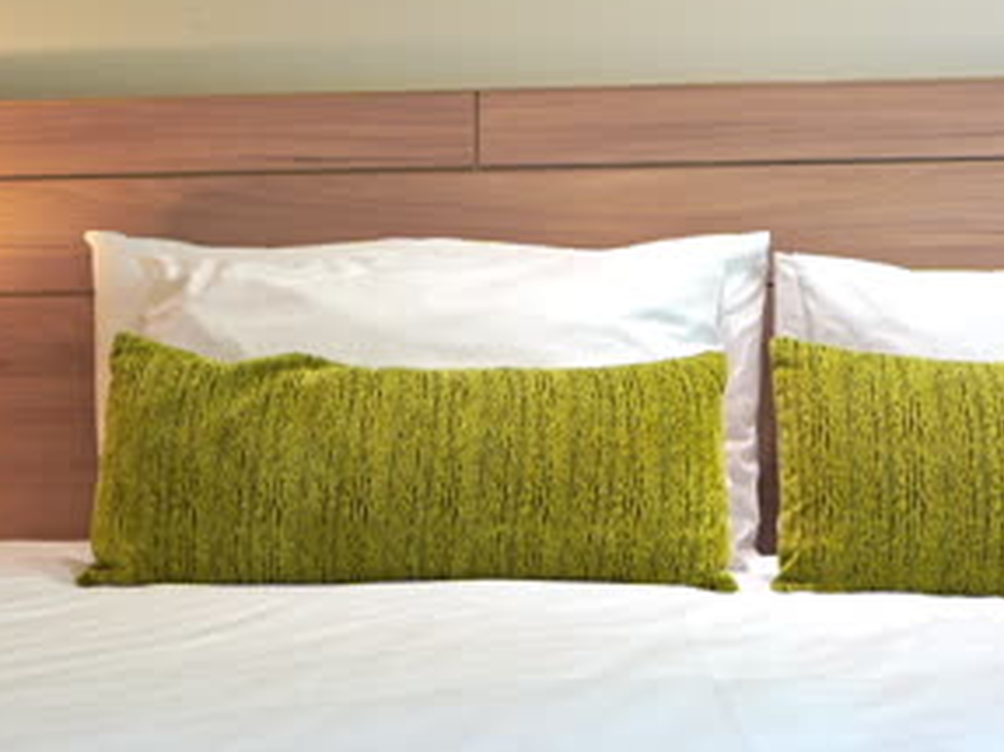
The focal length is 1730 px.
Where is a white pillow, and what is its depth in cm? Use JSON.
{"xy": [453, 309], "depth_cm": 187.6}
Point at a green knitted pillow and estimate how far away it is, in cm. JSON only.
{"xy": [411, 470], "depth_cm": 161.8}
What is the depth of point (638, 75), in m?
2.205
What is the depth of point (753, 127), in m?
2.111
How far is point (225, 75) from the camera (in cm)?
225.4
